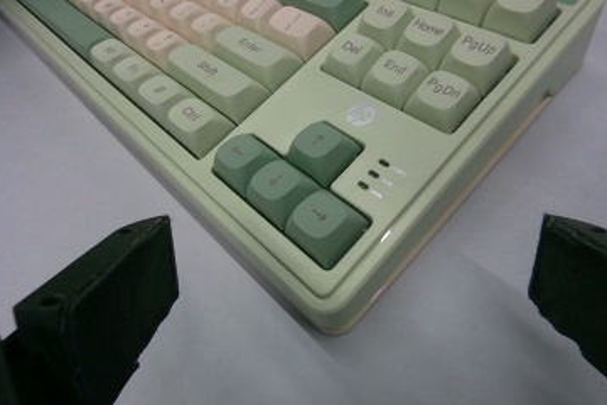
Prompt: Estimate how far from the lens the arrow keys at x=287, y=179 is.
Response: ~11.0 centimeters.

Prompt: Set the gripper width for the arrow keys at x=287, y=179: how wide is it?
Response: ~1.7 centimeters.

